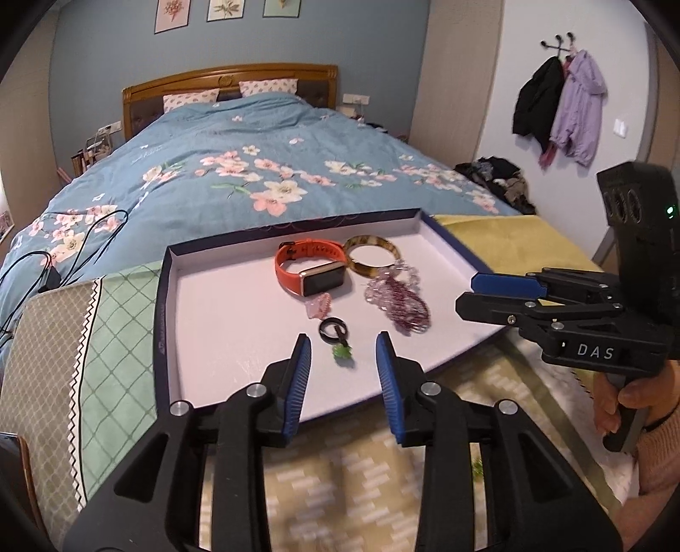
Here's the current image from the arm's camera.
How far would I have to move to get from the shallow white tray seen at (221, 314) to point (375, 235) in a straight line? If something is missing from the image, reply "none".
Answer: ~7.6in
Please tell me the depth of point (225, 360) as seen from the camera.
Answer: ~6.7in
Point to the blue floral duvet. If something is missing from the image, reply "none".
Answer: (255, 178)
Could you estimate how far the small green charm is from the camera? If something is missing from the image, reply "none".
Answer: ~7.0in
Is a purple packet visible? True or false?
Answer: false
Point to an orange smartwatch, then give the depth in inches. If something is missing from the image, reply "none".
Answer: (309, 271), 8.4in
